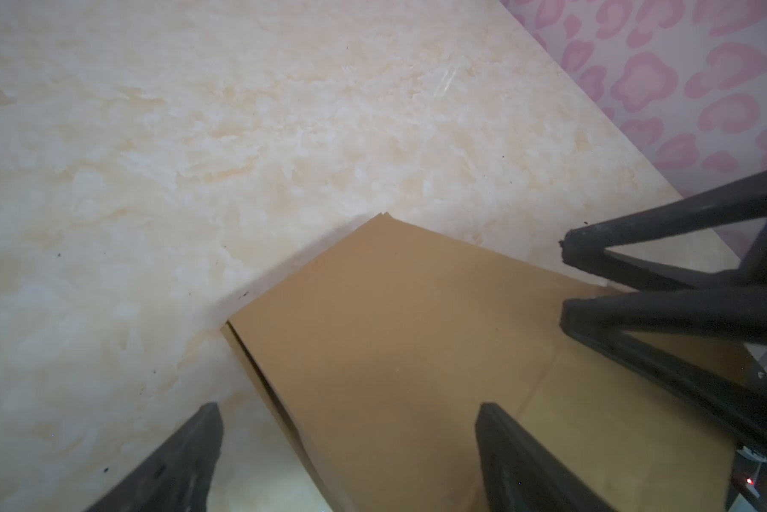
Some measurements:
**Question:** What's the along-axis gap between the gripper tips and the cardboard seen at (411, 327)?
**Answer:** 0.069 m.

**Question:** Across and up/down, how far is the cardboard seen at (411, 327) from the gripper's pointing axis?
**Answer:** Right by 0.036 m, down by 0.023 m.

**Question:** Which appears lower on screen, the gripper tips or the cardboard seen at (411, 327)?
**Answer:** The gripper tips.

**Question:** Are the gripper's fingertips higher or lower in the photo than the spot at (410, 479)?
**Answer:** Higher.

